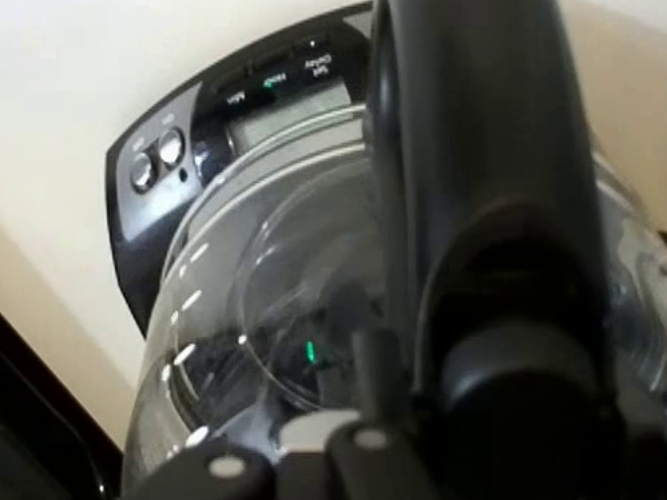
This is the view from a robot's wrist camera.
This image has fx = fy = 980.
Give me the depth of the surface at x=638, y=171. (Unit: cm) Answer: 34.3 cm.
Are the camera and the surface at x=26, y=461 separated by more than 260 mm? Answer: Yep.
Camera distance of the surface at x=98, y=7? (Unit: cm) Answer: 30.3 cm.
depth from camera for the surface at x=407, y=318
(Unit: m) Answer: 0.149 m.
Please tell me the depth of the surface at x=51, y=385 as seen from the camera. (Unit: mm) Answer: 396 mm.
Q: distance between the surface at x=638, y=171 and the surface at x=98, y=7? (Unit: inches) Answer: 7.4 in.
